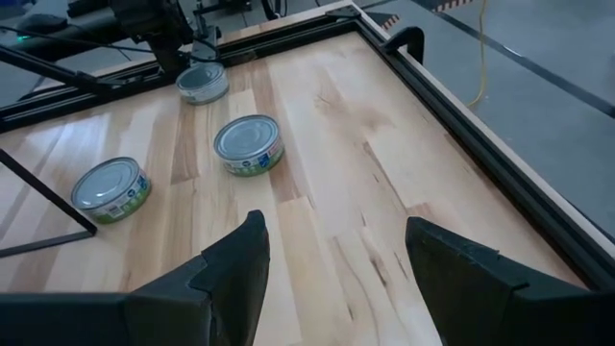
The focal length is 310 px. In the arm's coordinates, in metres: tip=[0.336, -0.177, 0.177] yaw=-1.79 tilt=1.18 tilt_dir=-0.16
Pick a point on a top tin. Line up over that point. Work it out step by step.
Top tin: pixel (244, 139)
Spot straight below the gripper: below the image
Error right in the image: about -0.118 m
Error up in the image: about 0.252 m
Image right, in the arm's axes = (cos(yaw), sin(yaw)) = (cos(-1.79), sin(-1.79)) = (-0.217, -0.976)
Image up, in the arm's axes = (-sin(yaw), cos(yaw)) = (0.976, -0.217)
Move = error right * image right + error up * image up = -0.118 * (-0.217, -0.976) + 0.252 * (0.976, -0.217) = (0.272, 0.060) m
Target = tip + move = (0.336, -0.177) + (0.272, 0.060) = (0.608, -0.117) m
Distance to move = sqrt(0.272^2 + 0.060^2) = 0.279 m
Already lined up (within 0.02 m)? 0.279 >= 0.02, so no
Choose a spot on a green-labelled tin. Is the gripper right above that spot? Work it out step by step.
Green-labelled tin: pixel (111, 190)
Spot straight below the gripper: below the image
Error right in the image: about -0.277 m
Error up in the image: about 0.192 m
Image right, in the arm's axes = (cos(yaw), sin(yaw)) = (cos(-1.79), sin(-1.79)) = (-0.217, -0.976)
Image up, in the arm's axes = (-sin(yaw), cos(yaw)) = (0.976, -0.217)
Move = error right * image right + error up * image up = -0.277 * (-0.217, -0.976) + 0.192 * (0.976, -0.217) = (0.248, 0.229) m
Target = tip + move = (0.336, -0.177) + (0.248, 0.229) = (0.584, 0.052) m
Distance to move = sqrt(0.248^2 + 0.229^2) = 0.338 m
Lined up (within 0.02 m)? 0.338 >= 0.02, so no
